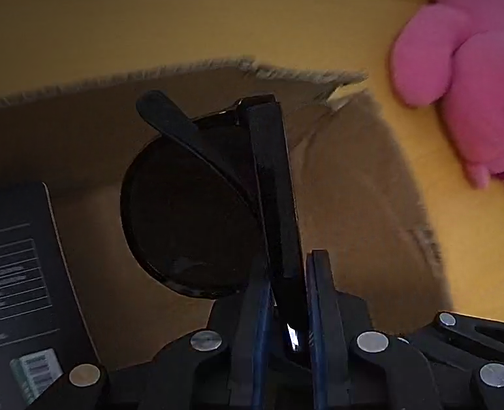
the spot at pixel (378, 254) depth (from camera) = 8.1 inches
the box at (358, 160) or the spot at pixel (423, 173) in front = the box at (358, 160)
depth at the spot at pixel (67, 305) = 4.9 inches
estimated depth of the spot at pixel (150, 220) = 4.8 inches
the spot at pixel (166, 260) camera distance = 4.9 inches
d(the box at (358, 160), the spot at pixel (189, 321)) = 4.7 inches
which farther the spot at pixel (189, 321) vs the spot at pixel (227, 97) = the spot at pixel (189, 321)
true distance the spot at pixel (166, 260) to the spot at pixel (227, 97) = 2.9 inches
